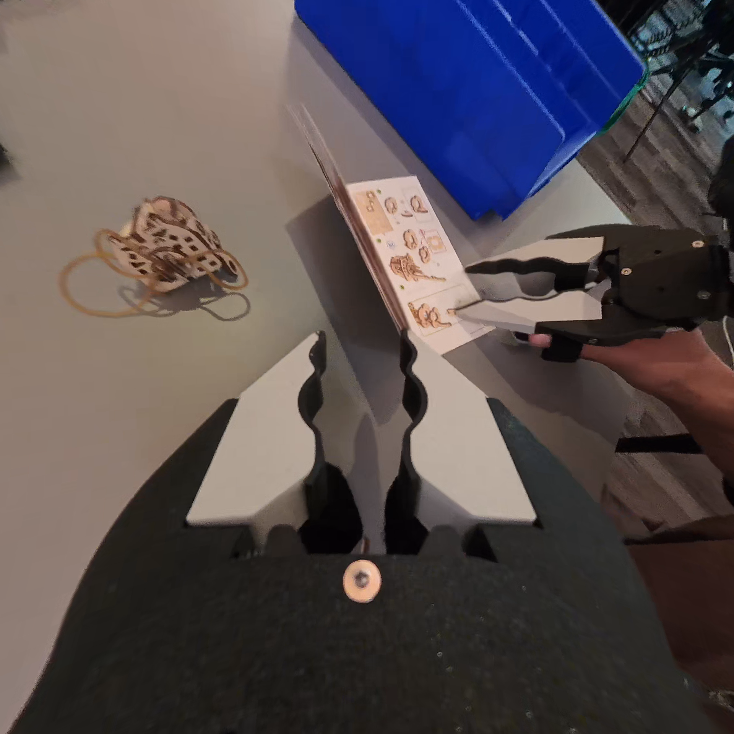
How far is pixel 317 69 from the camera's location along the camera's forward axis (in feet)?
0.939

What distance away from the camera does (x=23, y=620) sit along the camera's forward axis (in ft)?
0.452

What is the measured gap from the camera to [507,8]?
1.089 feet

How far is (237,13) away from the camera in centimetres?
26.9

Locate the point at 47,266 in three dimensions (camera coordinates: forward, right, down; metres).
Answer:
(0.174, -0.181, -0.057)

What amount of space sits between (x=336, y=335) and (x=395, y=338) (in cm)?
4.8

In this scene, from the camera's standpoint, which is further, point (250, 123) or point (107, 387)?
point (250, 123)

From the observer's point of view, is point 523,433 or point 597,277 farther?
point 597,277

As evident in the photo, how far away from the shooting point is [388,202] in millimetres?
259

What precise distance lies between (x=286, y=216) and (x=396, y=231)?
9.0cm

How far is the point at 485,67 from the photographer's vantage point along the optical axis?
218 mm

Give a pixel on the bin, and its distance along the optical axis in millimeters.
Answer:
(457, 87), 240 millimeters

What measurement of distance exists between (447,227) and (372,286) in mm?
112

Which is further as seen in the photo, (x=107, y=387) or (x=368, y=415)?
(x=368, y=415)

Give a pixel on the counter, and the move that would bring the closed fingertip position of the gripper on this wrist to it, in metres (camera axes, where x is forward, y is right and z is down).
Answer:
(159, 119), offset (0.067, -0.148, -0.162)

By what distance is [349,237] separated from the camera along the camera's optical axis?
0.830 feet

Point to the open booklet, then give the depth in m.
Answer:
(417, 254), 0.269 m

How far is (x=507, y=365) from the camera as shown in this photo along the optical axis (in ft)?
0.919

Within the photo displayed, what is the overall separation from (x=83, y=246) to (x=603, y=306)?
33.6cm

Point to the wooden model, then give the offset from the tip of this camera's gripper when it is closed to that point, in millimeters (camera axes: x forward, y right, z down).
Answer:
(171, 246), offset (13, -106, -51)

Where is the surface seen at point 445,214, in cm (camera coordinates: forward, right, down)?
(30.1, 7.7, -14.9)
